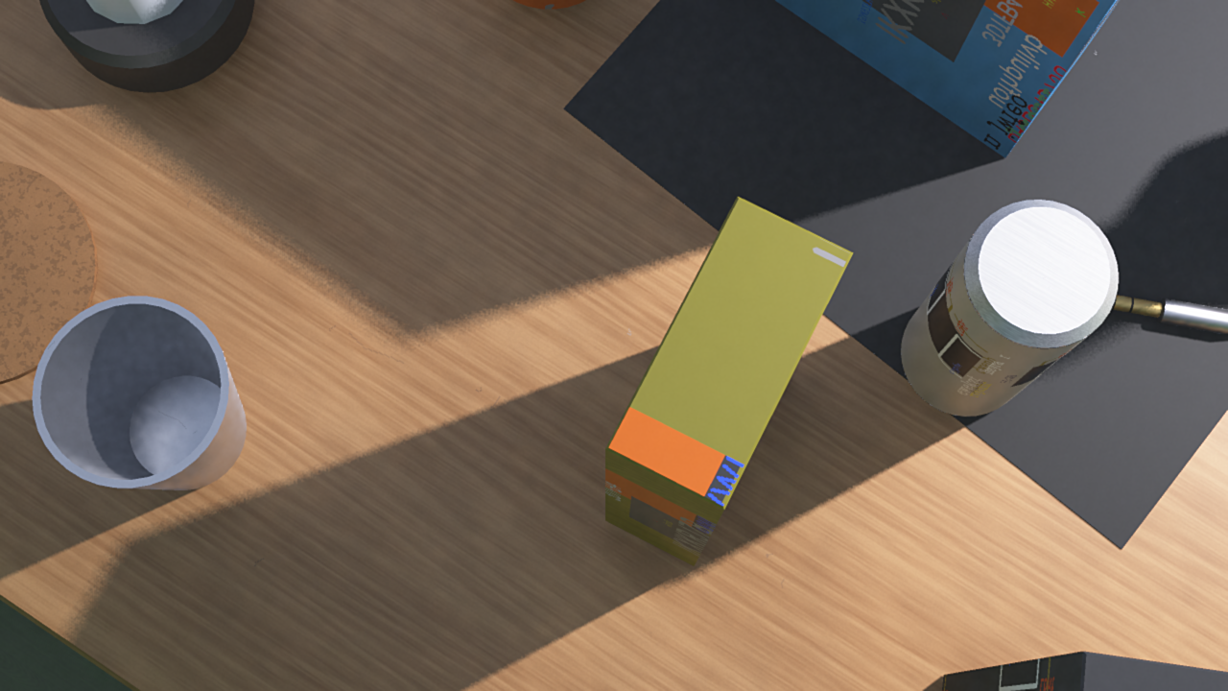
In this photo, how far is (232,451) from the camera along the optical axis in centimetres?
66.3

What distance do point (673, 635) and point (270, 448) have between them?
0.603 feet

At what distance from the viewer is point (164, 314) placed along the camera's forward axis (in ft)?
2.045

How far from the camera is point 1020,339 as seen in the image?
564mm

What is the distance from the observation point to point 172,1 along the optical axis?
2.257ft

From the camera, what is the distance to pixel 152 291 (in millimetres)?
702

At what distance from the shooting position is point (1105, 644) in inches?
26.40

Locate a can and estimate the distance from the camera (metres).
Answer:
(1009, 307), 0.563 metres

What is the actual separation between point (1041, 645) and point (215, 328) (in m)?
0.366

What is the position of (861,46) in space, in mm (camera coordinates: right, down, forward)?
(107, -129, 716)

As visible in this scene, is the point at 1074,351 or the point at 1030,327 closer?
the point at 1030,327

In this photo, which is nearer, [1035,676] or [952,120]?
[1035,676]

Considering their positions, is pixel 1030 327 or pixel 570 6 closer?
pixel 1030 327

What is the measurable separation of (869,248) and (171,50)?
0.305 meters

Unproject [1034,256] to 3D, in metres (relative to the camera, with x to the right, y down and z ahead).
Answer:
(0.144, -0.030, 0.567)

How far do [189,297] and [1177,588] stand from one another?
1.404ft

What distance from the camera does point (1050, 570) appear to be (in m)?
0.677

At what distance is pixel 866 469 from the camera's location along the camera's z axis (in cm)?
68.6

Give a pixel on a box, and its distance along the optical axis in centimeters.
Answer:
[718, 378], 51.2 centimeters
